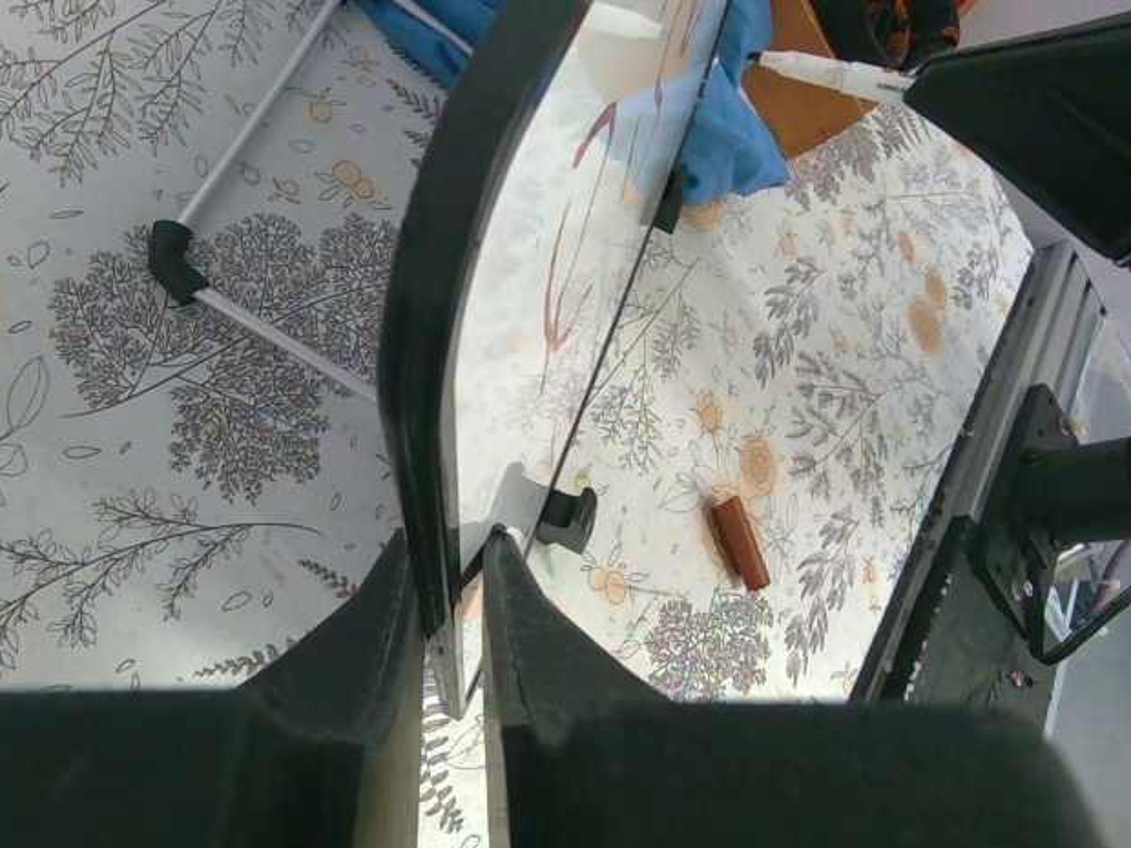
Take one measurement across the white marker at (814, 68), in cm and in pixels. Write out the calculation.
Physical size ≈ 5.0 cm
Endpoints: (761, 55), (906, 91)
Size in pixels = sqrt((906 - 761)^2 + (91 - 55)^2) = 149 px
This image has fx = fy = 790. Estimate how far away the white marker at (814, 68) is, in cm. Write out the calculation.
Distance = focal length * physical size / size in pixels = 790 * 5.0 / 149 = 26.5 cm
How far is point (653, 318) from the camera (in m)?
0.355
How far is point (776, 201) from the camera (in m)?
0.434
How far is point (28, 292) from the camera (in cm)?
21.2
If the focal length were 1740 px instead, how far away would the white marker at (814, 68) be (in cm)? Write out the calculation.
Distance = focal length * physical size / size in pixels = 1740 * 5.0 / 149 = 58.4 cm
